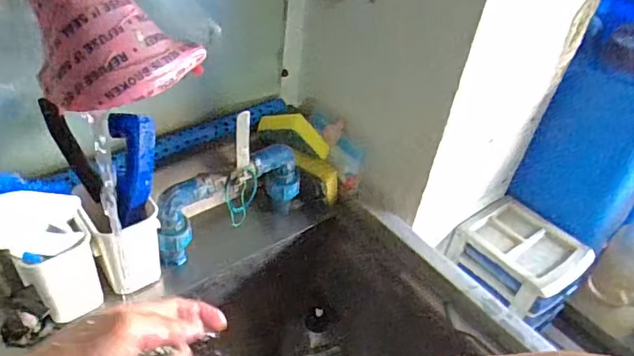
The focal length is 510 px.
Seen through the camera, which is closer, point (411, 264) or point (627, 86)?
point (411, 264)

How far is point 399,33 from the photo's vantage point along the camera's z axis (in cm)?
61.6

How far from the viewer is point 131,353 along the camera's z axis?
12.06 inches

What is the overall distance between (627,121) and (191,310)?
28.10 inches

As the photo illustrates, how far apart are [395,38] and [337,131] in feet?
0.510

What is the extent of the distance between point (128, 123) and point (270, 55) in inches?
10.05

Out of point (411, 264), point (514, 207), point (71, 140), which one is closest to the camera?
point (71, 140)

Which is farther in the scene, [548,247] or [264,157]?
[548,247]

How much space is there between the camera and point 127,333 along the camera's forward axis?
0.304 m

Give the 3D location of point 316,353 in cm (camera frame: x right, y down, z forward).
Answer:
(-0.2, 27.7, 80.0)

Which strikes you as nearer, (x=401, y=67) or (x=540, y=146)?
(x=401, y=67)

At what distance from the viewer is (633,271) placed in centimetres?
90.0

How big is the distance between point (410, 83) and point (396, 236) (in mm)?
194

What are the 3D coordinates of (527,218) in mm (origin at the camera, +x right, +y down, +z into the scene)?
(354, 70, 893)

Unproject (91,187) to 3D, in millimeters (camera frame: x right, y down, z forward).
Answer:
(-246, 11, 547)

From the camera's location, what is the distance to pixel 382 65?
2.131 feet

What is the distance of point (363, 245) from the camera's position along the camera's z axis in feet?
2.357

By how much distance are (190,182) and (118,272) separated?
130 mm

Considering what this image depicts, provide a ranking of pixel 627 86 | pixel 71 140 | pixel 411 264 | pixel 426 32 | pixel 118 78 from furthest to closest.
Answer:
pixel 627 86, pixel 411 264, pixel 426 32, pixel 71 140, pixel 118 78

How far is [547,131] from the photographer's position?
90.0cm

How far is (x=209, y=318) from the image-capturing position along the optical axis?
0.395 m

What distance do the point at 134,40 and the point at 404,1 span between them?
45.0 centimetres

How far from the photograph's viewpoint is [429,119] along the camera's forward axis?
24.63 inches
